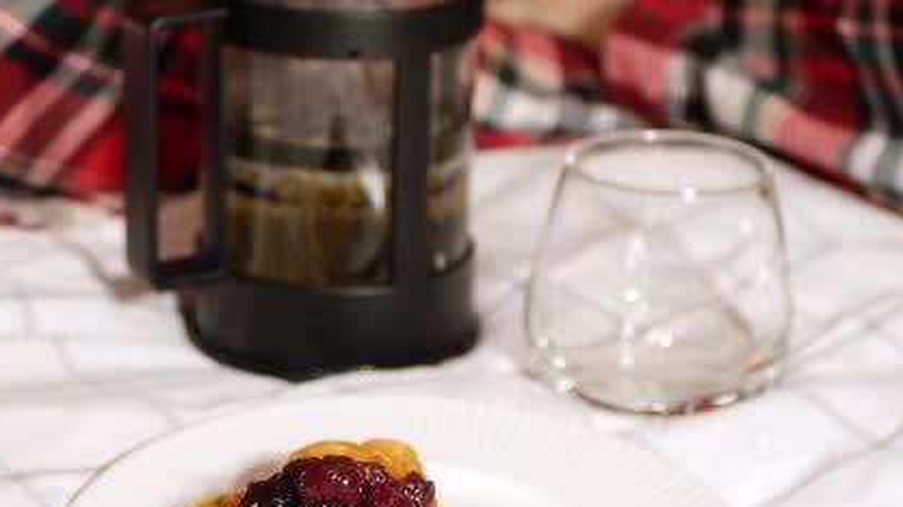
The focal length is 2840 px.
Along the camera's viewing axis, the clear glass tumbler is 44 inches out.
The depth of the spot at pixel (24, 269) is 44 inches.
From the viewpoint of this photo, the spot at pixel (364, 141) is 41 inches away.
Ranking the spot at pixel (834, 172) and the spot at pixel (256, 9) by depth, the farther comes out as the spot at pixel (834, 172).
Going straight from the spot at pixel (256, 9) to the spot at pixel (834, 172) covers 13 inches.
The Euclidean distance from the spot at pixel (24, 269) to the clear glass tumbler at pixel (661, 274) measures 10 inches.
